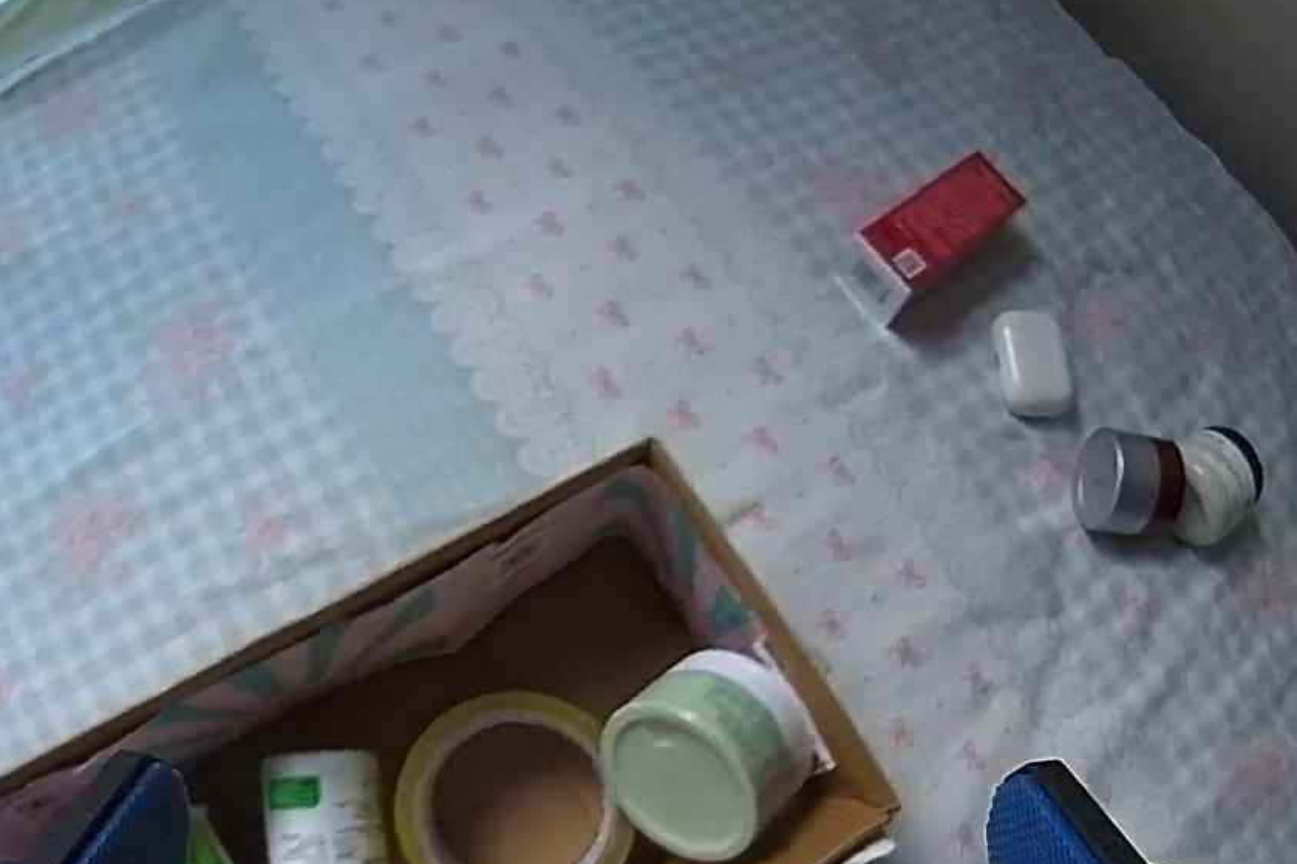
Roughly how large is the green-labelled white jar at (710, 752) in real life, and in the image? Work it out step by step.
Actual span ≈ 6.4 cm
Endpoints: (647, 689), (774, 817)
Span in pixels = √((774 - 647)² + (817 - 689)²) = 180 px
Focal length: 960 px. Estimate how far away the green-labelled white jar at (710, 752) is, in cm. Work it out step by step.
Distance from the camera = focal length · actual span / span in pixels = 960 · 6.4 / 180 = 34.1 cm
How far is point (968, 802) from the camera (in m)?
0.41
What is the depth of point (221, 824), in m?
0.37
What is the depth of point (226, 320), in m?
0.45
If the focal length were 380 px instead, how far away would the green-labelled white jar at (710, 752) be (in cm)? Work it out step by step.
Distance from the camera = focal length · actual span / span in pixels = 380 · 6.4 / 180 = 13.5 cm
